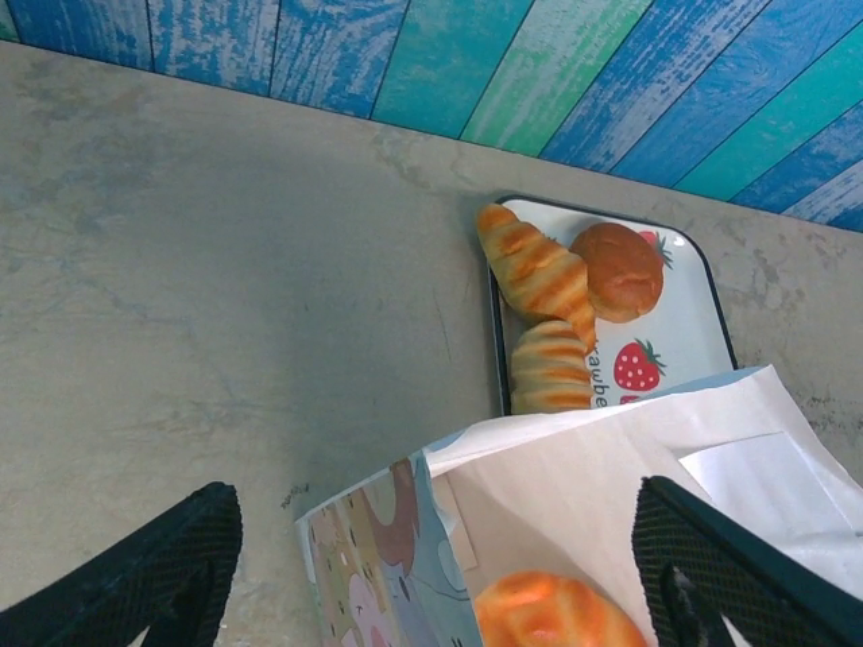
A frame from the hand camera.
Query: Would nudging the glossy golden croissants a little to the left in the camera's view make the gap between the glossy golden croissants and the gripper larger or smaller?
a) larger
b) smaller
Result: b
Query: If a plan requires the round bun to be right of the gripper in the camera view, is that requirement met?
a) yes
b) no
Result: a
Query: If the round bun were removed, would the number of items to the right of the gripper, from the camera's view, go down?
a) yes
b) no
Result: a
